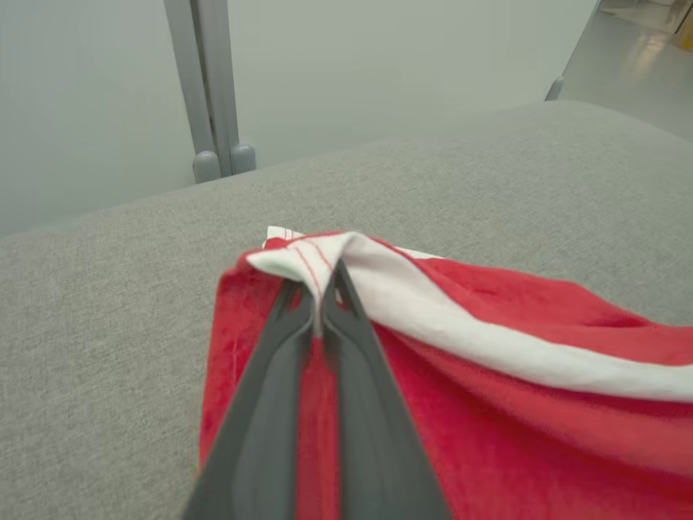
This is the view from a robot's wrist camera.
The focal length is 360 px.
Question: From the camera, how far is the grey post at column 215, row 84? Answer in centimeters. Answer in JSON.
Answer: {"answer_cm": 48.3}

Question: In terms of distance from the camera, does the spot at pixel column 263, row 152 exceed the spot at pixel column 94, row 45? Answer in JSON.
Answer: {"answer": true}

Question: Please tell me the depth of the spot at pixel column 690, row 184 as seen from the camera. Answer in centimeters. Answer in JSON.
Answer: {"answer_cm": 37.1}

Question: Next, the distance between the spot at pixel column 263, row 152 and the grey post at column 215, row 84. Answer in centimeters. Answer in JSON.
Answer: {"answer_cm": 14.3}

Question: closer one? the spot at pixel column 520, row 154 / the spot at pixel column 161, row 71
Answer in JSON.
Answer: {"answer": "spot at pixel column 520, row 154"}

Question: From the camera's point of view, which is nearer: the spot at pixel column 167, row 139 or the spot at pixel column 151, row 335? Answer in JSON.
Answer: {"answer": "spot at pixel column 151, row 335"}

